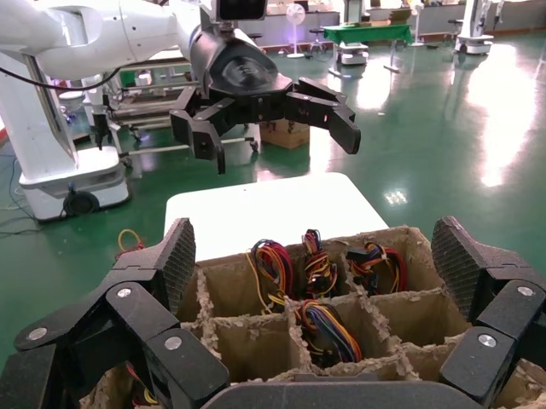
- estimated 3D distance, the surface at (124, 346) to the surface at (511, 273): 4 inches
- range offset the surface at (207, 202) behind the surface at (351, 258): 25 inches
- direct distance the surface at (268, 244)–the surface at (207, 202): 26 inches
